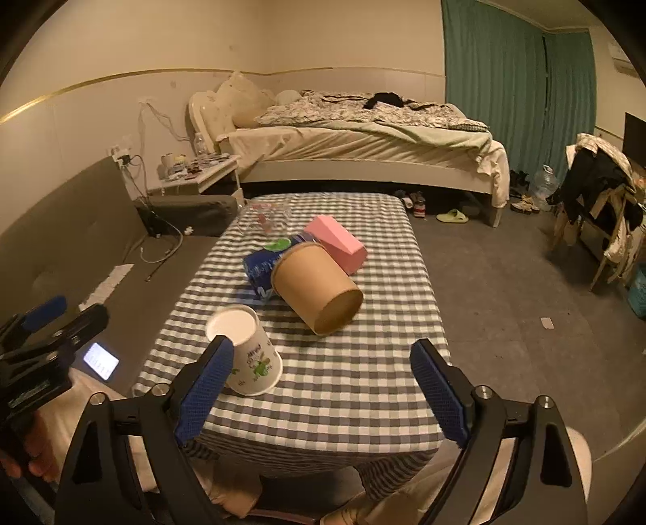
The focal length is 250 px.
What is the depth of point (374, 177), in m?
1.439
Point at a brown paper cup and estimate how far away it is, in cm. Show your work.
Position in the image: (306, 276)
Edges: (284, 253), (349, 322)
Span in the image = sqrt((349 - 284)^2 + (322 - 253)^2) = 95 px
True span: about 11.7 cm
Depth = focal length * true span / span in the image = 250 * 11.7 / 95 = 30.8 cm
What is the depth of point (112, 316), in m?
0.588
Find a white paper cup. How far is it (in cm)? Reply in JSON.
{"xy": [256, 370], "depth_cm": 22.4}
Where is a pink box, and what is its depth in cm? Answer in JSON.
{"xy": [342, 245], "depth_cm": 36.5}
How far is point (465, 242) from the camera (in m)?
1.344
